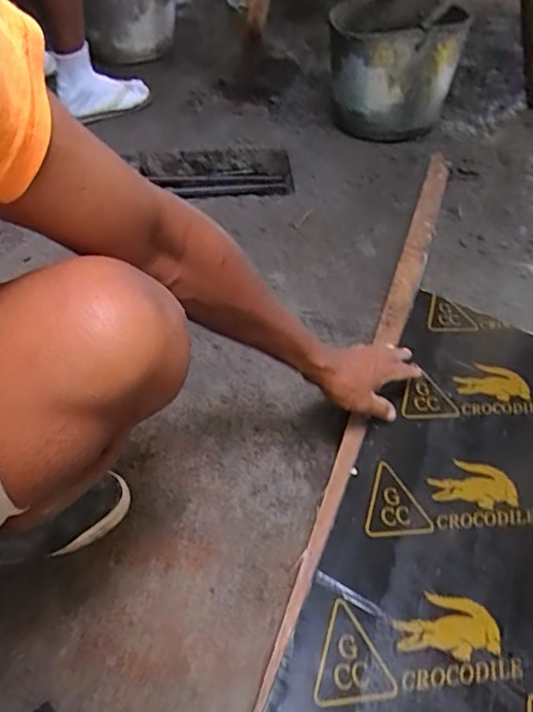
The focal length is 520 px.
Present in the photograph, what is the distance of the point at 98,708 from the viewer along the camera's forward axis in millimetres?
502

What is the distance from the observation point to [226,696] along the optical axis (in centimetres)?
50.8

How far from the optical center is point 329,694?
472mm

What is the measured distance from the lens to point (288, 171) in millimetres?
1163

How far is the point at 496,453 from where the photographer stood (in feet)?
2.149

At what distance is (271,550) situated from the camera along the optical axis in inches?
23.96

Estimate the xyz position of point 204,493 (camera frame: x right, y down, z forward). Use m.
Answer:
(-0.078, 0.173, 0.655)

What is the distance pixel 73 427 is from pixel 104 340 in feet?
0.200

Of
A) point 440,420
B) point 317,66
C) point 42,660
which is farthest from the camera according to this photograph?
point 317,66

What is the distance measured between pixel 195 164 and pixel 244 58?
321mm

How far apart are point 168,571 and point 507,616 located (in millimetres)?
363

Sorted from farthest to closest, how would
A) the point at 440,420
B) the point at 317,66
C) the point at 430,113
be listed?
the point at 317,66 > the point at 430,113 > the point at 440,420

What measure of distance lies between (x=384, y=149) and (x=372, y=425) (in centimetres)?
77.4

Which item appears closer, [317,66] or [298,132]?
[298,132]

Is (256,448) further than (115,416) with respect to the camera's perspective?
Yes

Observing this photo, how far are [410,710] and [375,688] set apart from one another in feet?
0.115

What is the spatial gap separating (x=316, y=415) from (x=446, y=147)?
2.919ft

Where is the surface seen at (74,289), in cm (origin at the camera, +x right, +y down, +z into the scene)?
(-11.7, -4.1, 31.8)

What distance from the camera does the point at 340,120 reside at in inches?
48.88

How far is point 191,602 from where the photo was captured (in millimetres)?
564

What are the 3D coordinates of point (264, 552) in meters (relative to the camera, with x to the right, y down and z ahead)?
(-0.003, 0.229, 0.607)

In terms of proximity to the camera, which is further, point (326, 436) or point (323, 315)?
point (323, 315)

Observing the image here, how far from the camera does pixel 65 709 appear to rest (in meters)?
0.501
